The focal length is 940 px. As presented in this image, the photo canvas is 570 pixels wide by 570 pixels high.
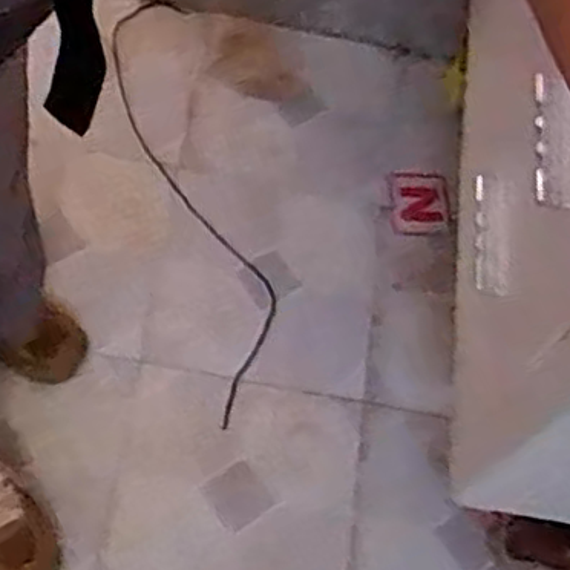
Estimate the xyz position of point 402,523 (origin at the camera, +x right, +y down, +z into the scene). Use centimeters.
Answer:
(15.0, 30.5, 121.4)

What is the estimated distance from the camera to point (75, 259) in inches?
51.19

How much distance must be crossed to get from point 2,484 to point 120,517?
0.183 metres

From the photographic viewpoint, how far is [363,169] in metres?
1.438

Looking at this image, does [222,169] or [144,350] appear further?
[222,169]

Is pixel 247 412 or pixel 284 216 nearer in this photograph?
pixel 247 412

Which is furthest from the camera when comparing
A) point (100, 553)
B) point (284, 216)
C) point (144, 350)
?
point (284, 216)

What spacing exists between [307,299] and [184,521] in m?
0.353

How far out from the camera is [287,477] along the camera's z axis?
1.237m

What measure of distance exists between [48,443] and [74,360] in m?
0.111

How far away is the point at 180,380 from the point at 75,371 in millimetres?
140

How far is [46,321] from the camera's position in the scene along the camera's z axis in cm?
118.4

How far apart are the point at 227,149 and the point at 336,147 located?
0.168 metres

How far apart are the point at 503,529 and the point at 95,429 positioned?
544 mm

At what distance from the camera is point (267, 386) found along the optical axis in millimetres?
1280

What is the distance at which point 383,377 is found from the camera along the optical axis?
1284 millimetres

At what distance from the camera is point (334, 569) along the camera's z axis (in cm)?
119.5

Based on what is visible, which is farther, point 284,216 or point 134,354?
point 284,216

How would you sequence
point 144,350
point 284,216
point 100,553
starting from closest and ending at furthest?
point 100,553 → point 144,350 → point 284,216

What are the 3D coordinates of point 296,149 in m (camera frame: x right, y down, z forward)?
(0.017, -0.209, 1.445)

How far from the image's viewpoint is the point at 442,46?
145.9 cm

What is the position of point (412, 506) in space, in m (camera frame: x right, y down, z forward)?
(0.164, 0.285, 1.219)

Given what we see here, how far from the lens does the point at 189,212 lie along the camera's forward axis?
138.6 centimetres
